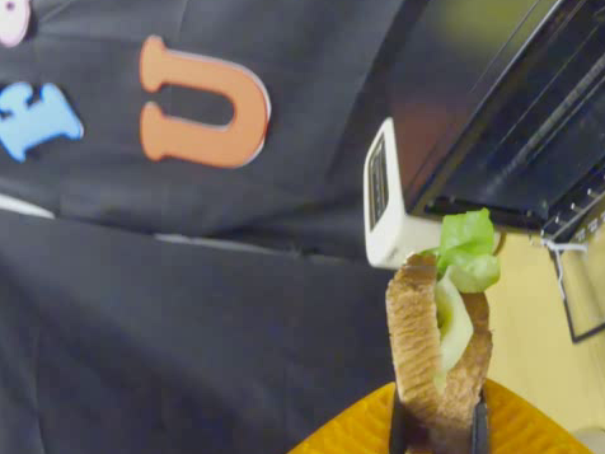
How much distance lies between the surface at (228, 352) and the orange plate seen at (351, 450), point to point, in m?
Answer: 1.009
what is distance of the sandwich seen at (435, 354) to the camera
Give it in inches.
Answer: 4.4
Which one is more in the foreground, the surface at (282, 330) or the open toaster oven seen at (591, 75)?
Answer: open toaster oven seen at (591, 75)
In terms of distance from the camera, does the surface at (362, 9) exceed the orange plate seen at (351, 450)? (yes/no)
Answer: yes
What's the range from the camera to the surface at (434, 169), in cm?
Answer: 31.0
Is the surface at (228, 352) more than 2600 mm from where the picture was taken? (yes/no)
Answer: no
